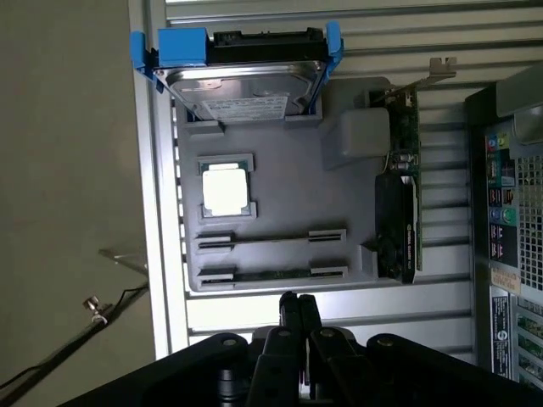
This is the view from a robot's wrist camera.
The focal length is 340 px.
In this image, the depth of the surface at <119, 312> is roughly 569mm.
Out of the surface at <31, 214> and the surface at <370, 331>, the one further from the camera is the surface at <31, 214>.
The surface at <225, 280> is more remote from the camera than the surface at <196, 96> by 98mm.
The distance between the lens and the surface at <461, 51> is 339mm.
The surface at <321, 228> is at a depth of 334mm.
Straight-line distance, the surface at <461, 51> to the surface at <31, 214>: 1390mm.
